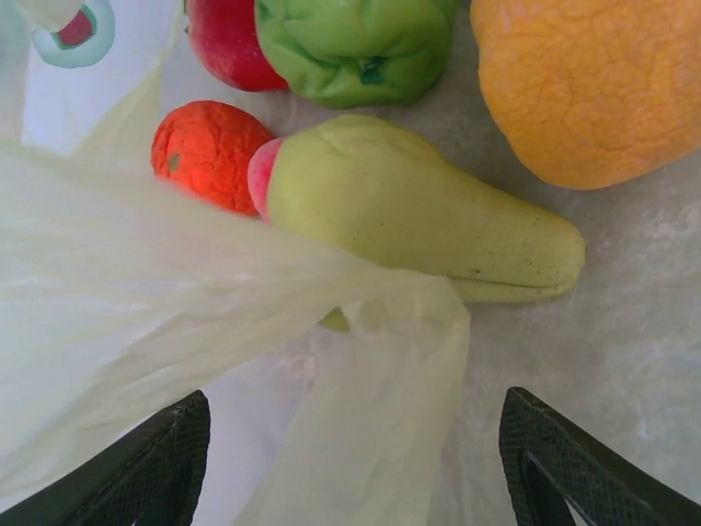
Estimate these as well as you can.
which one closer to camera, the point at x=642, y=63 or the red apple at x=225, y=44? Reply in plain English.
It looks like the point at x=642, y=63 is nearer.
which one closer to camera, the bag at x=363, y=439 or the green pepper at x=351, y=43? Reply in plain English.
It looks like the green pepper is nearer.
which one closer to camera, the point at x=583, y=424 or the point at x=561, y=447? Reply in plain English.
It looks like the point at x=561, y=447 is nearer.
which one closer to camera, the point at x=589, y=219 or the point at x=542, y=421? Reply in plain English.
It looks like the point at x=542, y=421 is nearer.
